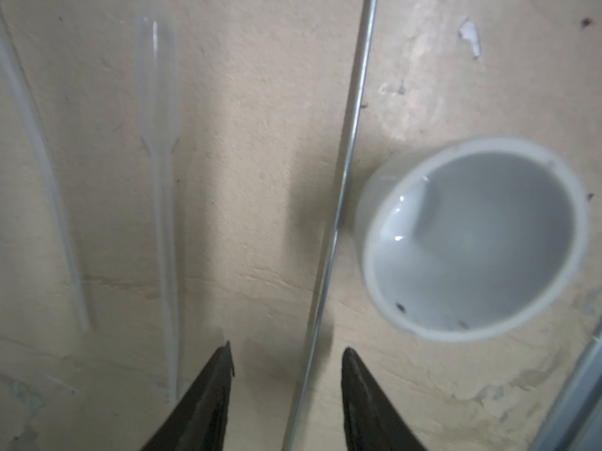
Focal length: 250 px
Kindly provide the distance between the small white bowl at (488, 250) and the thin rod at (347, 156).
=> ~4.6 cm
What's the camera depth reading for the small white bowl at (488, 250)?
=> Around 7.1 cm.
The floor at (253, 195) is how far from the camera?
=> About 8.7 cm from the camera.
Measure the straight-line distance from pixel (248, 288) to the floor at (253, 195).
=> Looks like 3.5 cm.
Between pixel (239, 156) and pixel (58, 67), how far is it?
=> approx 6.0 cm
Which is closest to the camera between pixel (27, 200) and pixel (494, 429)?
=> Pixel (27, 200) is closer to the camera.
